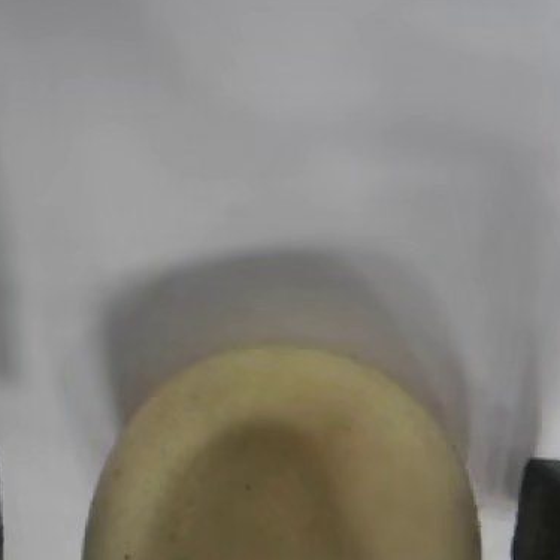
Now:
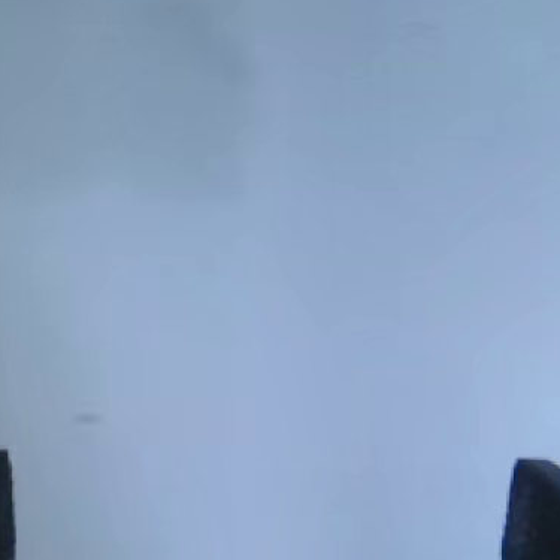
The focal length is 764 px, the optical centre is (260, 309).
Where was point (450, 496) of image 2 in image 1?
out of view
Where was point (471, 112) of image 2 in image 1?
out of view
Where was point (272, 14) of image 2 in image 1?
out of view
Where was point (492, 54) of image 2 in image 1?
out of view
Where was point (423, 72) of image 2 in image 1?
out of view
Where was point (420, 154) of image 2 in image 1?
out of view
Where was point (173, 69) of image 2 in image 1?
out of view
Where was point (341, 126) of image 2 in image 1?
out of view
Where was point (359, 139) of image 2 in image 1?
out of view
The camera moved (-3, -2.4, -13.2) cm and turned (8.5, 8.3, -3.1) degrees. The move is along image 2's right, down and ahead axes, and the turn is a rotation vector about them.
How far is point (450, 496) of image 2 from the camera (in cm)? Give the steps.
Same point in image 1: out of view, so can't triangulate
Estimated depth: about 26.6 cm
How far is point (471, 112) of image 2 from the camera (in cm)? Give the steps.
Same point in image 1: out of view, so can't triangulate
Estimated depth: about 24.5 cm
